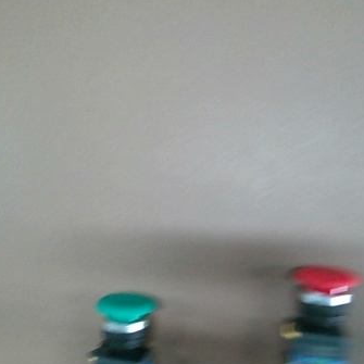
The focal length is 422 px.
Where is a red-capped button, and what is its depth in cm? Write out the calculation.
Position in the image: (323, 326)
Edge pixels: (283, 325), (347, 334)
Size in pixels = √((347 - 283)² + (334 - 325)²) = 65 px
Actual size ≈ 4.1 cm
Distance from the camera = focal length × actual size / size in pixels = 422 × 4.1 / 65 = 26.6 cm
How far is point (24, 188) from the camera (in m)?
0.304
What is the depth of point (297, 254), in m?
0.287
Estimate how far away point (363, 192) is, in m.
0.279
